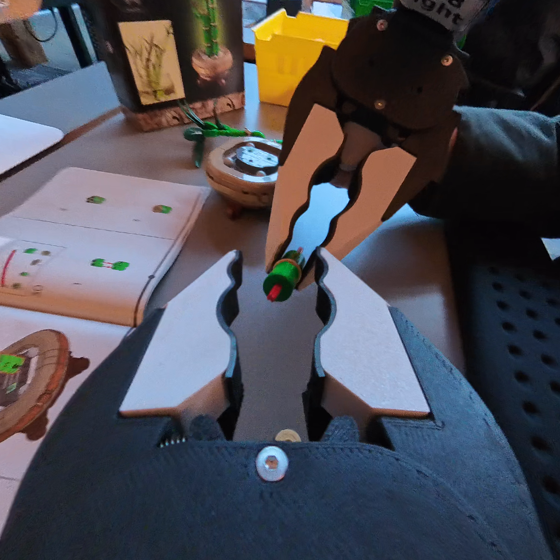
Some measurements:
At what distance from the camera does the spot at (479, 79) appear (m)?

0.780 meters

distance camera the spot at (152, 56)
(in m)

0.345 meters

Which of the spot at (292, 57) and the spot at (519, 152) is at the front, depth-wise?

The spot at (519, 152)

Is the spot at (517, 221) further back in the scene than the spot at (152, 555)? Yes or no?

Yes

